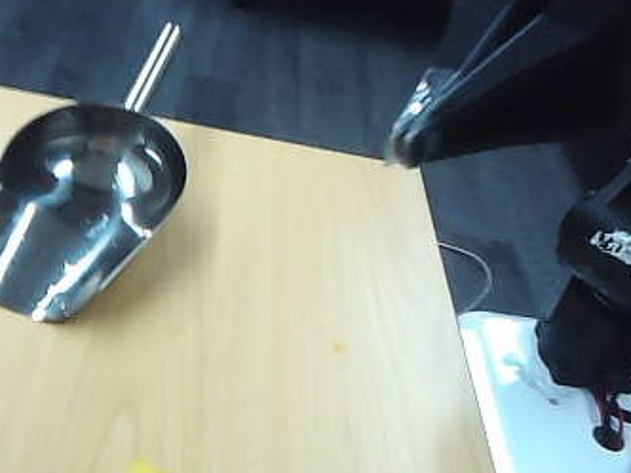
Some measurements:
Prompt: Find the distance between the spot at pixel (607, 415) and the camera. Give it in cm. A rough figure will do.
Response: About 56 cm

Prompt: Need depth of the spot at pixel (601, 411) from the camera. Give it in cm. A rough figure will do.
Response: About 56 cm

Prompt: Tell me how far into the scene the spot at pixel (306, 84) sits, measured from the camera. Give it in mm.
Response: About 2511 mm

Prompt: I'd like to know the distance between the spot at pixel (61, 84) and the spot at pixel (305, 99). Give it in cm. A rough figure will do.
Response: About 67 cm

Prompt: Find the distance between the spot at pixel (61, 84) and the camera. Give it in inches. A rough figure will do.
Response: About 86 in

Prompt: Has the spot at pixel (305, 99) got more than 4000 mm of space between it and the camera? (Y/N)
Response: N

